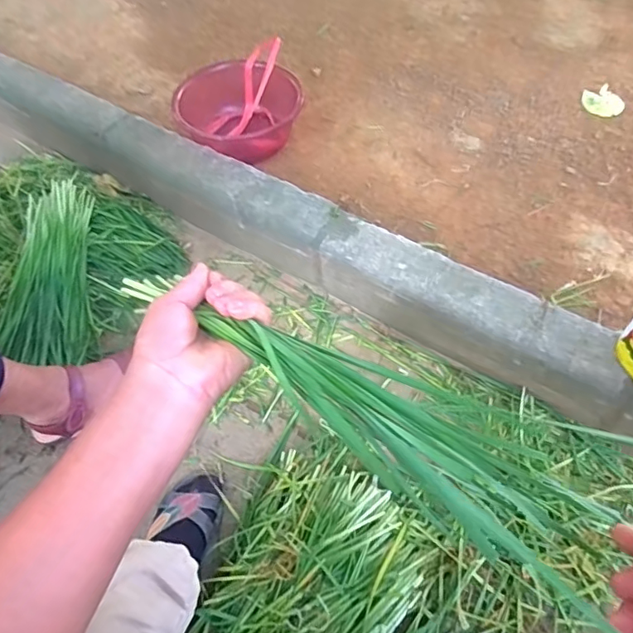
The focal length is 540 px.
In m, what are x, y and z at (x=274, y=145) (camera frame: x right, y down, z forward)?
(-0.084, -0.342, 1.074)

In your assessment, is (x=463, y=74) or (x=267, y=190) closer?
(x=267, y=190)

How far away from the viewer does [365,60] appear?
1.238 m

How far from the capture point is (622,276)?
88.7 cm

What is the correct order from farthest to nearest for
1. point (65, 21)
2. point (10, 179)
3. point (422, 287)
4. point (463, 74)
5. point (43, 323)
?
point (65, 21) → point (463, 74) → point (10, 179) → point (43, 323) → point (422, 287)

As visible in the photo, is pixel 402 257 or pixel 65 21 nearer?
pixel 402 257

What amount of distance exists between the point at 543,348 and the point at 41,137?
3.699 feet

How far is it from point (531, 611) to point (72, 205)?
3.249 ft

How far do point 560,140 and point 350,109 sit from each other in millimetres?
432

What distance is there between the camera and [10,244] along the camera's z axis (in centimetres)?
104.0

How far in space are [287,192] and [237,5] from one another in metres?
0.772

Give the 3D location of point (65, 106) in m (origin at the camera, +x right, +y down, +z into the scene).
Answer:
(-0.512, -0.427, 1.093)

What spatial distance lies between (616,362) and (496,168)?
0.461m

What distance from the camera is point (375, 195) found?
1.010 meters

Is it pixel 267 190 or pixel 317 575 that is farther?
pixel 267 190

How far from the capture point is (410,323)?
0.881 m

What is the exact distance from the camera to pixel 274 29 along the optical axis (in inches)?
52.80

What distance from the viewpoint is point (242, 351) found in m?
0.366

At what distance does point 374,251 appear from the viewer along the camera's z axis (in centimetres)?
85.7

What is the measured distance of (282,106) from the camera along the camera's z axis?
3.632 ft

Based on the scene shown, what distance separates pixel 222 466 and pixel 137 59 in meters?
1.013

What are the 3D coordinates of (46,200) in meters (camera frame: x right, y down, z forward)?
(-0.510, -0.220, 1.016)

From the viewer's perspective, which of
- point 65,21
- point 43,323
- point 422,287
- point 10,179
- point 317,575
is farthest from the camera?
point 65,21
